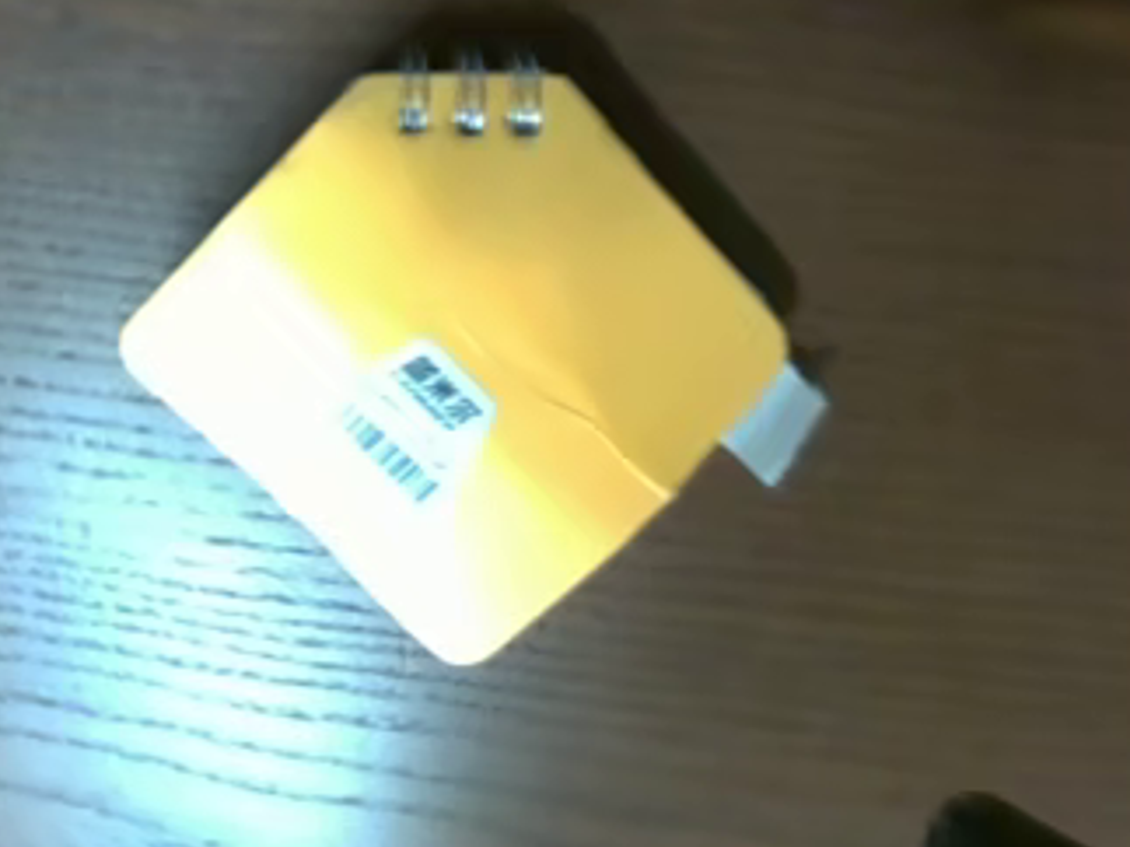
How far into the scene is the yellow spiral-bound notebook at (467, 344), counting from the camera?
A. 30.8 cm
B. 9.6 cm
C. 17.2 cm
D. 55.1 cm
C
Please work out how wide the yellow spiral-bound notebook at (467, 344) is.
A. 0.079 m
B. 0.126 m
A
